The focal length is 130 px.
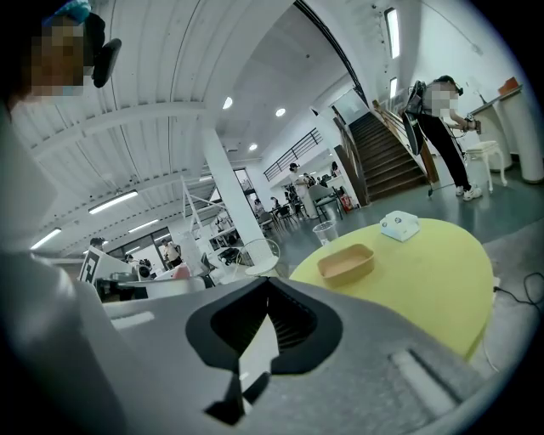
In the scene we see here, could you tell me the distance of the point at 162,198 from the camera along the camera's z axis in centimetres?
352.2

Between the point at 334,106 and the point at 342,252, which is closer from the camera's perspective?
the point at 342,252

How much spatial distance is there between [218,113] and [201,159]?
1.177 metres

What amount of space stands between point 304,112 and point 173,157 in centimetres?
677.1

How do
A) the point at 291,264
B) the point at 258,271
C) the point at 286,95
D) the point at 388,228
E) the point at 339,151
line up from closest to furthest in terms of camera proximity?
the point at 388,228 → the point at 258,271 → the point at 291,264 → the point at 339,151 → the point at 286,95

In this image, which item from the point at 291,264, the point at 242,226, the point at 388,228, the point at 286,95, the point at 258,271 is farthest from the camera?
the point at 286,95

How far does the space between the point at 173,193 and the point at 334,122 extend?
5827mm

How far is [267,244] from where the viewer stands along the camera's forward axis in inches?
71.65

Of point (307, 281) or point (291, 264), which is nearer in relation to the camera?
point (307, 281)

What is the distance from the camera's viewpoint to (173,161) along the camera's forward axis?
2331 millimetres

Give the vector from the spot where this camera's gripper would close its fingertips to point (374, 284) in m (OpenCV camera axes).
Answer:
(0.269, 0.121, 0.134)

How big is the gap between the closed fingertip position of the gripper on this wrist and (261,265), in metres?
1.456

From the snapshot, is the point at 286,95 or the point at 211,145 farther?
the point at 286,95

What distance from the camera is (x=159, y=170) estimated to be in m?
2.300

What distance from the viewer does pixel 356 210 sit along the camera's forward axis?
7.385 ft

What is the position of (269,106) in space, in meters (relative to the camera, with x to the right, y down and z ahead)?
(0.025, -5.007, 4.966)

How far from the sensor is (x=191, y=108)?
51.43 inches

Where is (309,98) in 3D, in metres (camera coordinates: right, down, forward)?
(2.093, -5.830, 5.050)

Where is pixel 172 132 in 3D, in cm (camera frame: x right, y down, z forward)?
(-162.0, -137.8, 163.9)

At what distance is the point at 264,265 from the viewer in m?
1.415

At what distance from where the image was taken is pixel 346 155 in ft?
6.946

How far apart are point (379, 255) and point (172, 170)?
369.9 cm

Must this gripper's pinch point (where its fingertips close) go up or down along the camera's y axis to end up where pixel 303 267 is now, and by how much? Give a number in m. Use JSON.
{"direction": "down", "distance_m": 0.166}

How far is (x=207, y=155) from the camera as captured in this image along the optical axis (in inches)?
70.39

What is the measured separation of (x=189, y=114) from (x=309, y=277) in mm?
2259

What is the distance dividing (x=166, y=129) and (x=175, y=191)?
8.525 ft

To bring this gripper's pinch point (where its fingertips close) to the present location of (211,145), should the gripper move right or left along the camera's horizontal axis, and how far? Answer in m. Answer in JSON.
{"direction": "left", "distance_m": 0.894}
